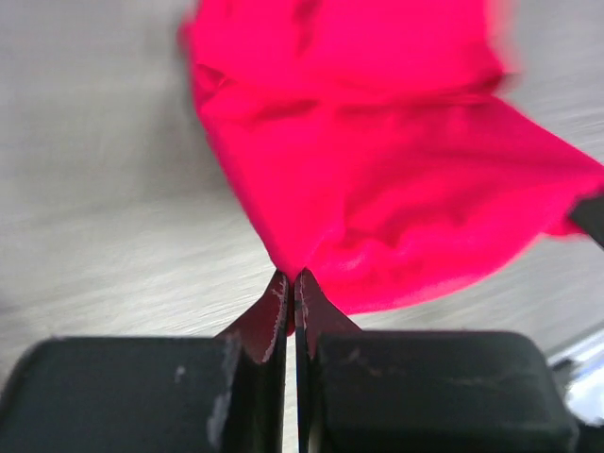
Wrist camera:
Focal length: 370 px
Q1. Going by depth from the camera, is pixel column 311, row 13 the nearer one relative to pixel column 93, row 86?
a) No b) Yes
A1. a

Q2. What is the distance between the camera and pixel column 61, row 208?
a) 6.1 centimetres b) 8.8 centimetres c) 18.2 centimetres d) 12.6 centimetres
A2. c

Q3. Pixel column 103, row 116 — depth?
a) 10.9 centimetres b) 17.9 centimetres c) 6.7 centimetres
A3. b

Q4. From where this photo was taken, how far away is pixel column 416, row 181?
a) 10.3 centimetres b) 19.3 centimetres
A4. b

Q5. need distance pixel column 82, row 18 to pixel column 444, row 290
a) 72.7 centimetres b) 38.9 centimetres c) 20.8 centimetres
A5. c

Q6. Could you estimate how far pixel column 82, row 18 is from the camera?
a) 33.8 centimetres b) 16.4 centimetres c) 8.0 centimetres d) 3.9 centimetres
A6. b

